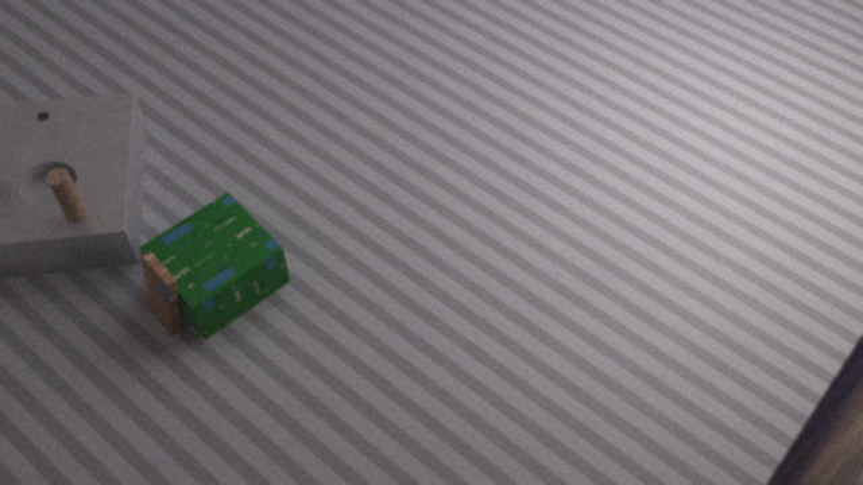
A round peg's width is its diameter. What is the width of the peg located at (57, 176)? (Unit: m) 0.02 m
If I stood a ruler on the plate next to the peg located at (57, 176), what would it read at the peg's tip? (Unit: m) 0.05 m
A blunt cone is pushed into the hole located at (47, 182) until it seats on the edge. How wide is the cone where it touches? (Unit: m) 0.05 m
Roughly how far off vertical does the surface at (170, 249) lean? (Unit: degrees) 90°
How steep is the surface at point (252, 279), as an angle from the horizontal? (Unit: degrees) 90°
